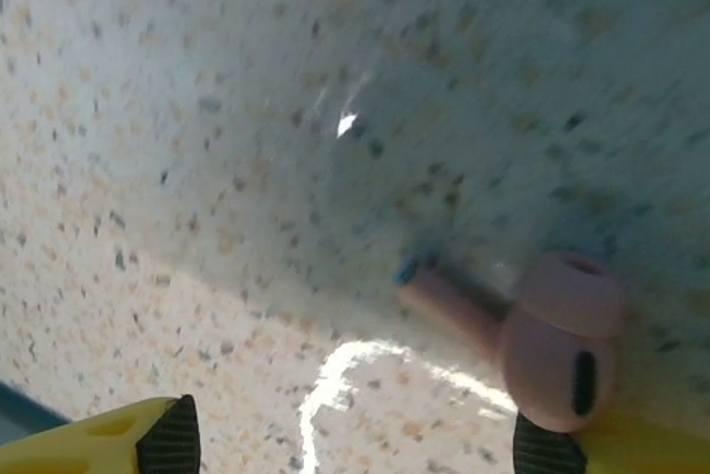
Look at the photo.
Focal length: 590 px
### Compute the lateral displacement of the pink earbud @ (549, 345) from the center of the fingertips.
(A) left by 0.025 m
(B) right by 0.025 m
B

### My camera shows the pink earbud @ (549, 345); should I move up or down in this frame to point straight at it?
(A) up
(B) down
A

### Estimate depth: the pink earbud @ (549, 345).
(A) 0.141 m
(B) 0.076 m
B

